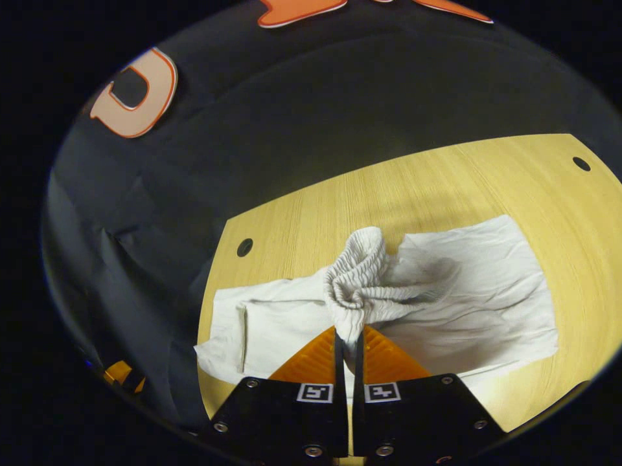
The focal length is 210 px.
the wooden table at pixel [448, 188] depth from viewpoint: 35.8 centimeters.
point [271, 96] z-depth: 27.4 centimeters.
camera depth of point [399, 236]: 35.7 centimeters.
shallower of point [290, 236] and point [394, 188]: Point [394, 188].
